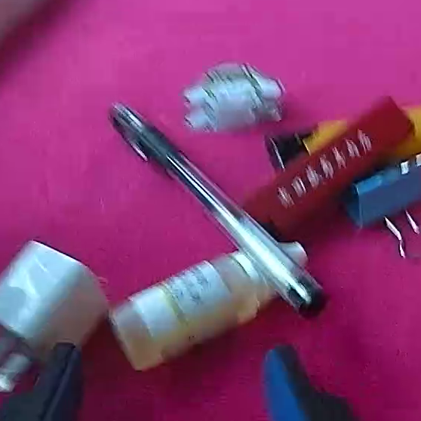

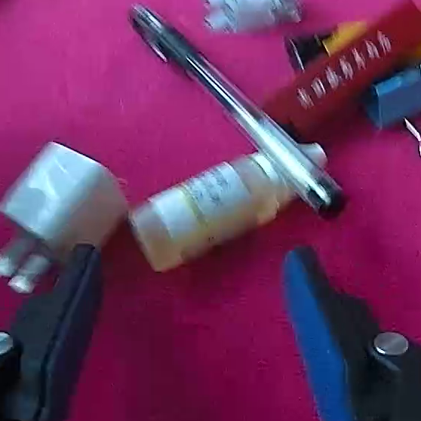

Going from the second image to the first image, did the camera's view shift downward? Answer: No
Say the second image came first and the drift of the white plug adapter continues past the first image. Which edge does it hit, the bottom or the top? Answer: The bottom
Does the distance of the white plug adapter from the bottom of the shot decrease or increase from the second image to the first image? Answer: Decrease
